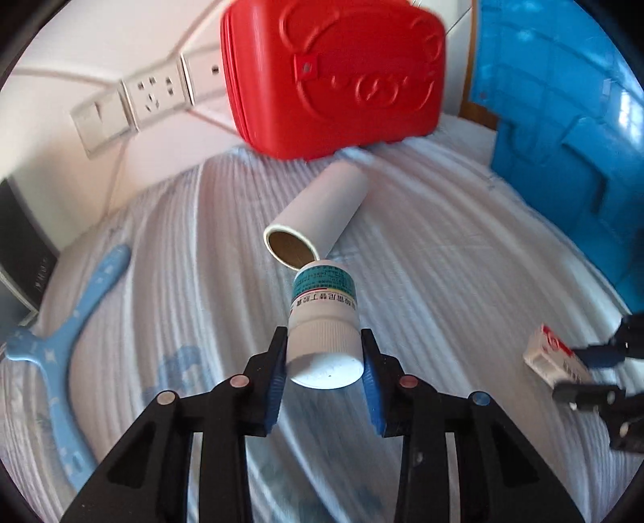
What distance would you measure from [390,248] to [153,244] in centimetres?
23.0

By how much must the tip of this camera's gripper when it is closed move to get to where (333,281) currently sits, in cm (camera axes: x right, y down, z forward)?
(0.6, -3.0, -1.1)

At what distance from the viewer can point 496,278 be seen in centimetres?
17.0

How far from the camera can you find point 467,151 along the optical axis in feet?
0.958

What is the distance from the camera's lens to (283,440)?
0.111m

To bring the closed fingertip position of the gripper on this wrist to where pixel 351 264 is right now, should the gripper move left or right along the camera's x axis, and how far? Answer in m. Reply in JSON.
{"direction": "right", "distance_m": 0.024}

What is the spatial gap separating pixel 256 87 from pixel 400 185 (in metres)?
0.187

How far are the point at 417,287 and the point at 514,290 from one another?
0.310 feet

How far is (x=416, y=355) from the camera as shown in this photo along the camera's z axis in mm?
140

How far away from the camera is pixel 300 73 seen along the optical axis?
187 millimetres

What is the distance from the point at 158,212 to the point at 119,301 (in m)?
0.124

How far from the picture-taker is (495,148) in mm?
211

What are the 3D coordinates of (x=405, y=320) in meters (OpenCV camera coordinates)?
(0.057, 0.032, 0.155)

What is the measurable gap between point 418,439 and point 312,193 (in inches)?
6.60

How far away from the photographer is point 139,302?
0.555ft

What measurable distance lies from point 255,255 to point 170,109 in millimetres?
265

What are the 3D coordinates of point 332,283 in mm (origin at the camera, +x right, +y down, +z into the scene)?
(6, 5, 118)

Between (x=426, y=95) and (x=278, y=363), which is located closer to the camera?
(x=278, y=363)

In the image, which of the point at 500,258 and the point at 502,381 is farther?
the point at 500,258

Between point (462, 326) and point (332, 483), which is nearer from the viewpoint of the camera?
point (332, 483)

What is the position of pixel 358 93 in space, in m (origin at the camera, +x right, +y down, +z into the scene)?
(0.044, -0.207, 0.229)

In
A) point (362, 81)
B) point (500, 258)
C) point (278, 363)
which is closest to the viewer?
point (278, 363)

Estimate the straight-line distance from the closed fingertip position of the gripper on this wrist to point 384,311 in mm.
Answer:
53

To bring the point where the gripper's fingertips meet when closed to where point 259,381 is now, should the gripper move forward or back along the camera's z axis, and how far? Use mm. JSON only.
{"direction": "back", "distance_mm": 55}

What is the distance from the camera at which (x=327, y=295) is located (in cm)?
10.9

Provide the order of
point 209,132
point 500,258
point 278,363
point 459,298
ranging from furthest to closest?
1. point 209,132
2. point 500,258
3. point 459,298
4. point 278,363

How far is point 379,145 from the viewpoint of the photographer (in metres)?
0.315
